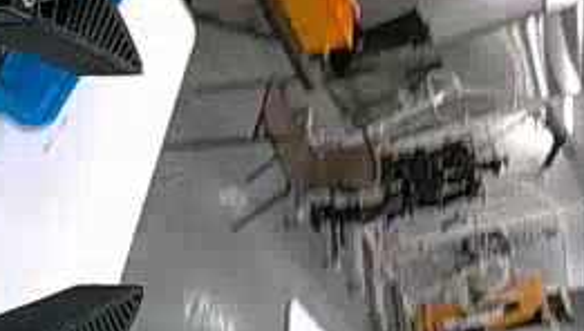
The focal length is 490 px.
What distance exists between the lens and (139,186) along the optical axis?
1.987 ft

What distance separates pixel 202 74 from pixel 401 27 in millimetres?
3208

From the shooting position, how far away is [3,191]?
16.87 inches

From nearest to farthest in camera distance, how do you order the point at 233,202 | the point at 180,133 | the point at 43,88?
the point at 43,88
the point at 180,133
the point at 233,202

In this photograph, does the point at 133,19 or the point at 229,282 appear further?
the point at 229,282

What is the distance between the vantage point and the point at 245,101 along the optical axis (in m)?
2.936

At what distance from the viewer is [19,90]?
0.419 m

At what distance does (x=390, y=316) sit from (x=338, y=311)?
4.664 ft

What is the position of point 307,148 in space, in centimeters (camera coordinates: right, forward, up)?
(6.7, 202.1, 6.9)

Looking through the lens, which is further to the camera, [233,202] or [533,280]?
[533,280]

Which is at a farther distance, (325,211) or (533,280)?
(533,280)

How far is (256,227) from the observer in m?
2.654

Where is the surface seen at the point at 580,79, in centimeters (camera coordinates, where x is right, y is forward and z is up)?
(308.7, 509.4, 92.2)

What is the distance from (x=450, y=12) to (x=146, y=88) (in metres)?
5.012

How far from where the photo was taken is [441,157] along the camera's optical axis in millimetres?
3101

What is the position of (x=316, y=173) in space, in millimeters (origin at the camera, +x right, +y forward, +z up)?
(110, 2142, -35)

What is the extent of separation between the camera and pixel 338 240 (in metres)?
3.689

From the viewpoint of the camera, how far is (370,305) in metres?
4.207

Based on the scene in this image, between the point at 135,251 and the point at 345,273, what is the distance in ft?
7.864

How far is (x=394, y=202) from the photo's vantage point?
3333 millimetres

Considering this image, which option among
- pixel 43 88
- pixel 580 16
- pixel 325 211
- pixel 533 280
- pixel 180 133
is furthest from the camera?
pixel 533 280

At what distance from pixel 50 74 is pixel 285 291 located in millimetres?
2476

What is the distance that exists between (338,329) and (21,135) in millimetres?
3191
